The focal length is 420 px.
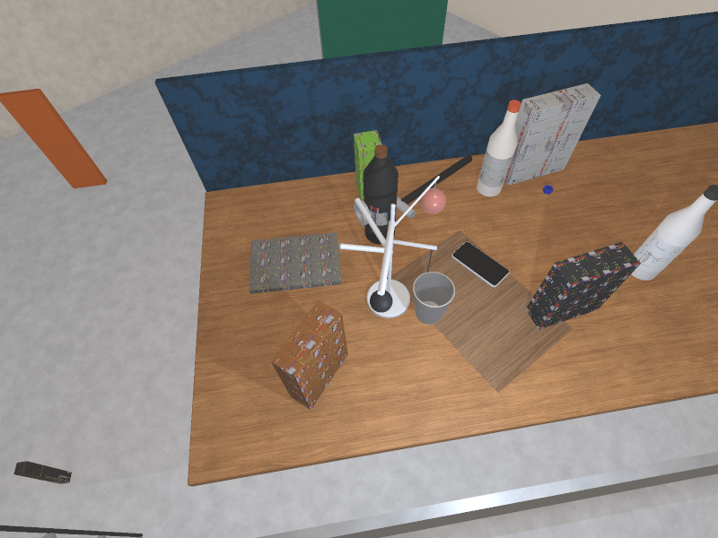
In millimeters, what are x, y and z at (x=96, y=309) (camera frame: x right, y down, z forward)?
(-1268, 197, 2034)

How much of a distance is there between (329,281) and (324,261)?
0.067 meters

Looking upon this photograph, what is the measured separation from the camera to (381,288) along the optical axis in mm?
744

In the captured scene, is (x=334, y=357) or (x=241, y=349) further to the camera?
(x=241, y=349)

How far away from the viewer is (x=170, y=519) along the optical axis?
153.5 cm

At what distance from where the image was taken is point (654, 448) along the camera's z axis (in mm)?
1611

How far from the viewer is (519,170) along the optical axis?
4.208ft

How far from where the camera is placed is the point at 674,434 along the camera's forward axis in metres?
1.637

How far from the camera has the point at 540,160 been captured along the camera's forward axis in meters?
1.278

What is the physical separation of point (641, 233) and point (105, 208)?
256.3 cm

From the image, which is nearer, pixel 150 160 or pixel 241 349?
pixel 241 349

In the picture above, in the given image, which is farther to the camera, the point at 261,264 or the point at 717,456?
the point at 261,264

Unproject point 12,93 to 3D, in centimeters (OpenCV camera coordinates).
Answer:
(-164.5, -83.2, 199.5)

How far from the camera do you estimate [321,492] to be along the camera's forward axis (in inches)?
61.68

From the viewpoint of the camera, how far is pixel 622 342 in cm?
102.5

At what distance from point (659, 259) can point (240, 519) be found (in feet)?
5.177

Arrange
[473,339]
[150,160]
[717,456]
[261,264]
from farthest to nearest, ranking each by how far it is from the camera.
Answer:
[150,160]
[261,264]
[473,339]
[717,456]

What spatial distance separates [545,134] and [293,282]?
817 mm

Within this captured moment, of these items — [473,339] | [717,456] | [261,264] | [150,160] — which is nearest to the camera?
[717,456]

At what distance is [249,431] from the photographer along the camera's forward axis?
0.939m

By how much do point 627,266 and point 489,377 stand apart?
1.252 ft

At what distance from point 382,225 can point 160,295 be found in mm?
1412

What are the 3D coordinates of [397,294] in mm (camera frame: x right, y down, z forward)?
(100, 67, 1103)
